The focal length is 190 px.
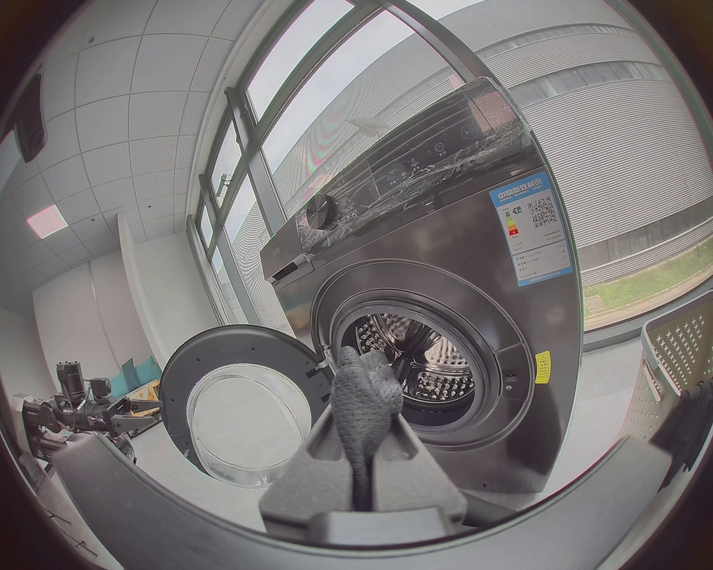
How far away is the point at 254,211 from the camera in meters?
1.72

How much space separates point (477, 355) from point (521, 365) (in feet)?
0.21

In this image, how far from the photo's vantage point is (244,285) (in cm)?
242.7

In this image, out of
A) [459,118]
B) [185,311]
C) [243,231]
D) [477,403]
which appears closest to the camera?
[459,118]

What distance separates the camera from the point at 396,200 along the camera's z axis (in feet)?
0.74

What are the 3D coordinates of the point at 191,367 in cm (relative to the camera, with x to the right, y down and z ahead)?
(-36.6, 18.5, 32.3)

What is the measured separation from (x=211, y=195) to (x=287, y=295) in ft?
9.87

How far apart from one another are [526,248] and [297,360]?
465mm

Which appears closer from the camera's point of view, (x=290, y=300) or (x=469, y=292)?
(x=469, y=292)

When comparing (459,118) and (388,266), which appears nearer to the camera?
(459,118)

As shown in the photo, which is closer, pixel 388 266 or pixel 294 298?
pixel 388 266

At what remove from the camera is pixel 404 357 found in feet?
2.24

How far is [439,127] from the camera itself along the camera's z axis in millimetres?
170

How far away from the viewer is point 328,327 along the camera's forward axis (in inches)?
16.79

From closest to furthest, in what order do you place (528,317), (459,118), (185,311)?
(459,118), (528,317), (185,311)

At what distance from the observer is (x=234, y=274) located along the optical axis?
2391 mm

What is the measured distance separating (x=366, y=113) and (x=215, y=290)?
12.013ft

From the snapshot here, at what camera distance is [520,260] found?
171 millimetres

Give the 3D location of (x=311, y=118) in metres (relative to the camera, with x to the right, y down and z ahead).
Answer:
(-0.300, -1.107, 1.013)

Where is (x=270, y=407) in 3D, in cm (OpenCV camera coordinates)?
(-20.3, 28.9, 38.1)

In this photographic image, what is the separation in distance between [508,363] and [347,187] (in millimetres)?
344

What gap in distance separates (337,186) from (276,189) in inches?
57.48

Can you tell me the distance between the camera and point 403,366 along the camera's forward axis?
2.034 ft
